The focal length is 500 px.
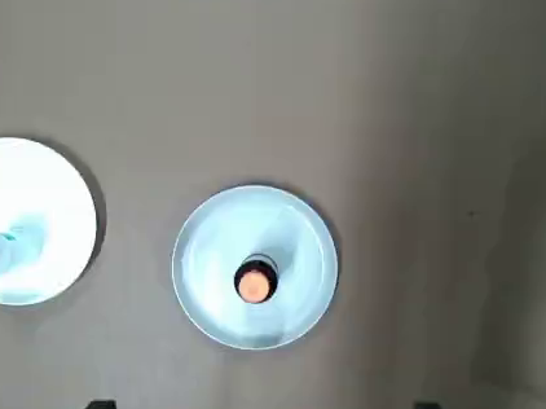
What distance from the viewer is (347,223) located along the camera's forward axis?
57.4 cm

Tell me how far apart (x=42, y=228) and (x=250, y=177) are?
0.783 ft

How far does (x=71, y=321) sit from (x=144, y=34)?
1.101 feet

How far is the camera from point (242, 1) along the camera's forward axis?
0.575 m

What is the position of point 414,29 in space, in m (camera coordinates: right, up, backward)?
(0.159, 0.195, -0.572)

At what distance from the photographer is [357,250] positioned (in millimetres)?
573

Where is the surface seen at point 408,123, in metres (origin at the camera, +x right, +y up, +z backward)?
(0.153, 0.091, -0.572)

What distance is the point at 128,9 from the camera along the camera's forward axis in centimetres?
57.8

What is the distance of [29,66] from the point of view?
58.0 centimetres

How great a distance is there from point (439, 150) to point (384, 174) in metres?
0.068

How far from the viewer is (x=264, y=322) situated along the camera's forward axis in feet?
1.869

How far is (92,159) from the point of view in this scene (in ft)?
1.899

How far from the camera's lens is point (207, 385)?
0.577 m

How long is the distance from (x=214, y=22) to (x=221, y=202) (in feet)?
0.653

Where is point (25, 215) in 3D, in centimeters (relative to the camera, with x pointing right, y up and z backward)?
(-27.5, -1.3, -56.9)

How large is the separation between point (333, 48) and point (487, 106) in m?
0.187

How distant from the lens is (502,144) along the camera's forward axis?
1.870 ft

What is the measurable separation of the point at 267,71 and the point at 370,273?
10.10 inches
